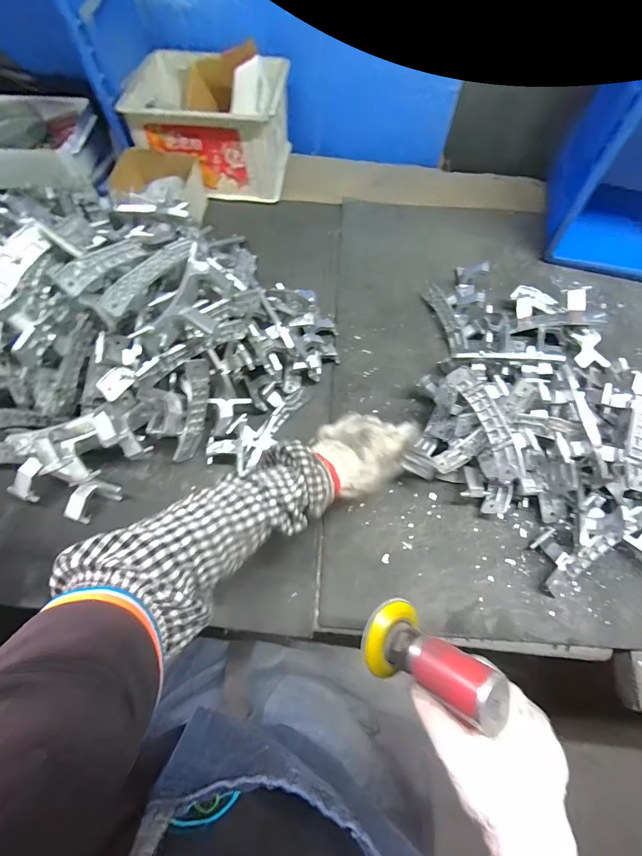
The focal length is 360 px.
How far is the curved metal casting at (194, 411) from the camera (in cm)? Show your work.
Edges: (197, 358), (188, 460)
Actual size ≈ 13.8 cm
Apparent size = sqrt((197 - 188)^2 + (460 - 358)^2) = 102 px
Distance = focal length * actual size / apparent size = 360 * 13.8 / 102 = 48.7 cm
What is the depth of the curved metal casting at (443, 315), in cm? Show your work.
Edges: (428, 287), (462, 352)
Actual size ≈ 12.7 cm
Apparent size = sqrt((462 - 428)^2 + (352 - 287)^2) = 73 px
Distance = focal length * actual size / apparent size = 360 * 12.7 / 73 = 62.6 cm
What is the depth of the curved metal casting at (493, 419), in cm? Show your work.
Edges: (520, 379), (506, 485)
Actual size ≈ 14.0 cm
Apparent size = sqrt((520 - 506)^2 + (485 - 379)^2) = 107 px
Distance = focal length * actual size / apparent size = 360 * 14.0 / 107 = 47.1 cm
